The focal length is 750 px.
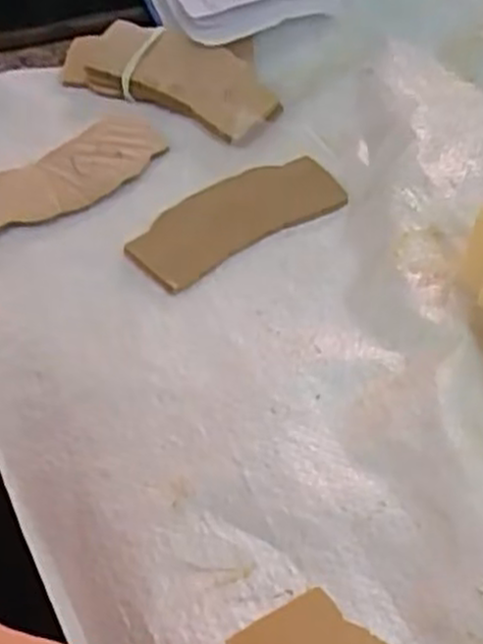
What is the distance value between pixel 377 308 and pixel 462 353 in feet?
0.153

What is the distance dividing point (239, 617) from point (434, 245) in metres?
0.201

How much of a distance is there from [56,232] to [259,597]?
8.39 inches

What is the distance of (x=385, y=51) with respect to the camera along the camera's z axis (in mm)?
470

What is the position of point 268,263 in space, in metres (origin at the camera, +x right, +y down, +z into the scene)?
(0.014, -0.027, 0.373)

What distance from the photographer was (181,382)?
1.051ft

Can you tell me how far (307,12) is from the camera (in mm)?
486

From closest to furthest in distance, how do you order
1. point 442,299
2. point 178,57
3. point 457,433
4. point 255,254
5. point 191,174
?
point 457,433, point 442,299, point 255,254, point 191,174, point 178,57

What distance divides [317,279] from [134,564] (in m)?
0.160

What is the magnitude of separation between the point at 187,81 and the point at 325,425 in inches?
9.24

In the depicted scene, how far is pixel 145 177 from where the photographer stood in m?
0.413

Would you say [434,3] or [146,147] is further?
[434,3]

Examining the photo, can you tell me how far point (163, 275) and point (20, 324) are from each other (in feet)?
0.228

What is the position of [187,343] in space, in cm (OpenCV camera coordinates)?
(-2.4, 1.0, 33.6)

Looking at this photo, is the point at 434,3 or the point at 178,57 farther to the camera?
the point at 434,3

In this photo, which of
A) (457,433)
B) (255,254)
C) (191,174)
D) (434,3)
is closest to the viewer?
(457,433)

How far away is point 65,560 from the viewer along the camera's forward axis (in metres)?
0.294

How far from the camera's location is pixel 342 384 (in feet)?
1.053

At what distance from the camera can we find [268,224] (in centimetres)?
39.1

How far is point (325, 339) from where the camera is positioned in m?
0.336

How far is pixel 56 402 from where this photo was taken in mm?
329

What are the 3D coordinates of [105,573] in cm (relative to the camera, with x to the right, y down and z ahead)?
(-5.2, 9.6, 28.0)
